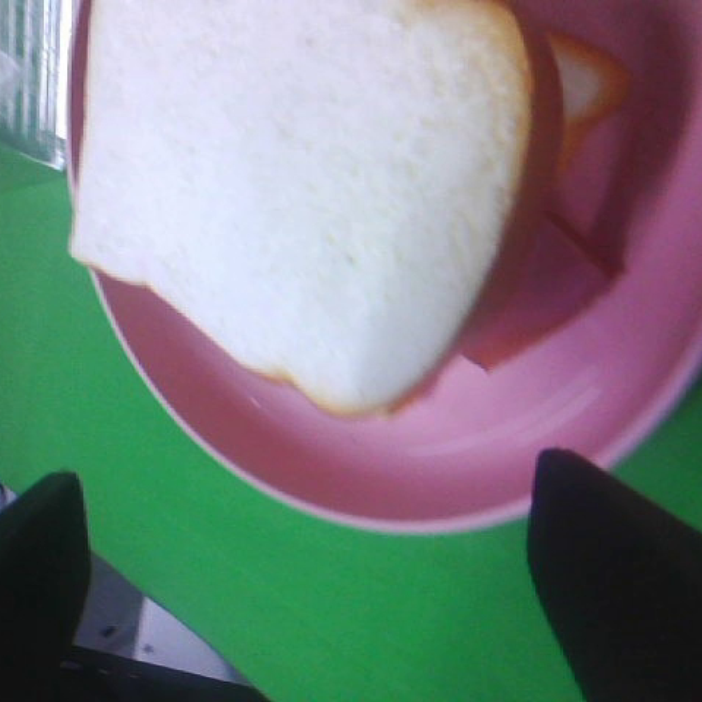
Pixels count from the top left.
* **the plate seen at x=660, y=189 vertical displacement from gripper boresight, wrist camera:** up by 0.04 m
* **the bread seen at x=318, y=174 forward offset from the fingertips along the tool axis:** 0.06 m
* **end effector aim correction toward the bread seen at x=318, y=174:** right by 0.01 m, then up by 0.05 m
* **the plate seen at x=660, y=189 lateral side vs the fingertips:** right
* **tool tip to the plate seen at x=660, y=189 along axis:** 0.06 m
